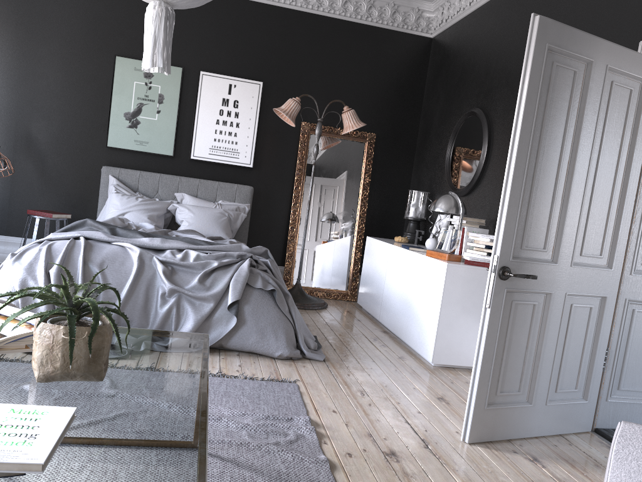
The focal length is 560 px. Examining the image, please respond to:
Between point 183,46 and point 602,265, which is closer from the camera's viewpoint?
point 602,265

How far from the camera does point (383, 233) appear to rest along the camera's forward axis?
24.4 ft

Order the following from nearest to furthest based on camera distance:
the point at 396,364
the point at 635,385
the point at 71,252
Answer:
the point at 635,385 → the point at 71,252 → the point at 396,364

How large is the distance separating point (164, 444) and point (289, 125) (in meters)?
5.95

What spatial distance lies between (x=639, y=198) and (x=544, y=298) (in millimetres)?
959

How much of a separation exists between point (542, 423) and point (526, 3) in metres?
3.72

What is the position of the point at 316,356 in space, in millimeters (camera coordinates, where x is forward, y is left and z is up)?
(4351, 32, -813)

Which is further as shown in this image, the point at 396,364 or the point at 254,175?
the point at 254,175

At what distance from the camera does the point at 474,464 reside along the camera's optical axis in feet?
9.54

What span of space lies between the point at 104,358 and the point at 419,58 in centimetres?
646

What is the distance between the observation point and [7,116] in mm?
6399

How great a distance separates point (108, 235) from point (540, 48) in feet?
11.5

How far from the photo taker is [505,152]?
510 centimetres

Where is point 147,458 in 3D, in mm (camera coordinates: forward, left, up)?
(1373, 430, -509)

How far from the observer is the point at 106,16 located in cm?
647

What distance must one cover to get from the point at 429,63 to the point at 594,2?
3.30 metres

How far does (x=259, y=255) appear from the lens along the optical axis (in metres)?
4.97

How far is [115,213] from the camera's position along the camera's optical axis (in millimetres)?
6042

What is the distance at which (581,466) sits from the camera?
10.0 ft

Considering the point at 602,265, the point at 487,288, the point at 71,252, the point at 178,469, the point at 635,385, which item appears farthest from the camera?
the point at 71,252

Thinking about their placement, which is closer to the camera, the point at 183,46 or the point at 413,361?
the point at 413,361

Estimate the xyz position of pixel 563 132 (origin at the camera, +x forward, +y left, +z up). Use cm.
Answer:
(315, -138, 68)

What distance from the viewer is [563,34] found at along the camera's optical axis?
3012 millimetres
